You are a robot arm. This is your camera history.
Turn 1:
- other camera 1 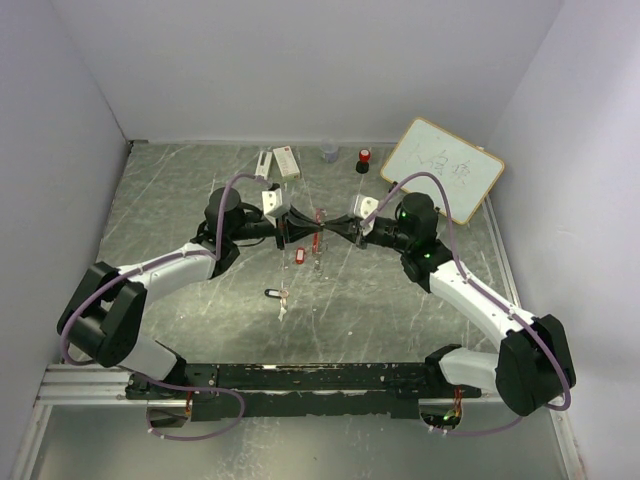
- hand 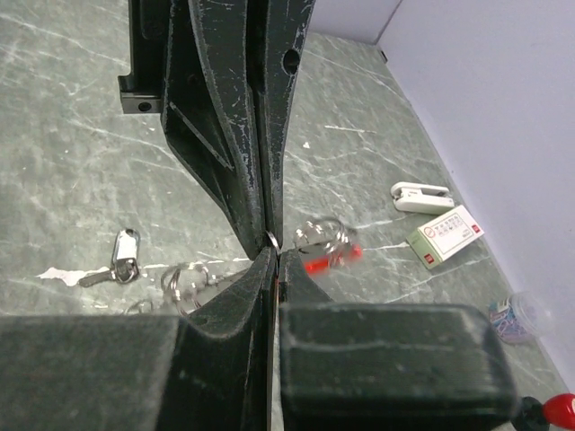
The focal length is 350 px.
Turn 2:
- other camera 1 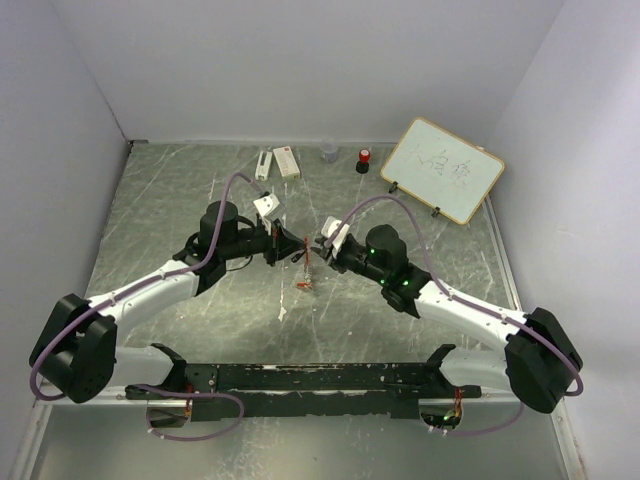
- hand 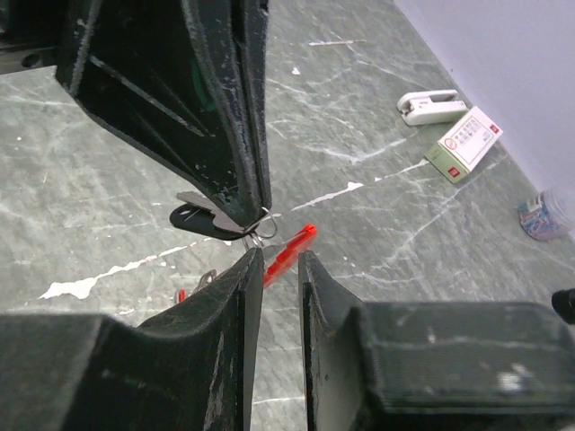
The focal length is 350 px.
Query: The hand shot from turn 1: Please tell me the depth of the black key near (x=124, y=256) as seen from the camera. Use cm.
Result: 35.4cm
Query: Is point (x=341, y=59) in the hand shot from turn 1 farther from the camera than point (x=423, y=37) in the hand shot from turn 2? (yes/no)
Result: yes
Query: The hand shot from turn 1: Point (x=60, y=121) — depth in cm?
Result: 41.4cm
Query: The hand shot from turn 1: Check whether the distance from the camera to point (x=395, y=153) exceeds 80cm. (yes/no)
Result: no
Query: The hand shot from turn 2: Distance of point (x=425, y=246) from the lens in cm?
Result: 40.6cm
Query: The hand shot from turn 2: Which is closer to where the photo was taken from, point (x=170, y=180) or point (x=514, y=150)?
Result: point (x=170, y=180)
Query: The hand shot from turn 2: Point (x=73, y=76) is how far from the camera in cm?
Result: 11.9cm
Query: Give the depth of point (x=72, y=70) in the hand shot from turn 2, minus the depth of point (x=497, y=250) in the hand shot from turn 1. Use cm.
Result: -46.6cm
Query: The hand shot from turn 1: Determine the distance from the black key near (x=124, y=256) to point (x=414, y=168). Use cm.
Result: 47.8cm
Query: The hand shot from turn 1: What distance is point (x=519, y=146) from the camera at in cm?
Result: 54.7cm
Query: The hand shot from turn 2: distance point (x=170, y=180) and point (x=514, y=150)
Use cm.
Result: 50.6cm
